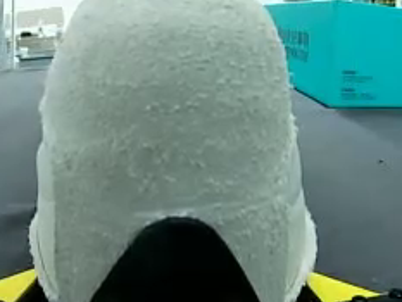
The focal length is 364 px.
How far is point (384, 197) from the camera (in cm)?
21.2
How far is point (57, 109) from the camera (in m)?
0.076
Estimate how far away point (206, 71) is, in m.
0.069
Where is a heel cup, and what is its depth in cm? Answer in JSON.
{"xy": [171, 133], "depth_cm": 7.1}
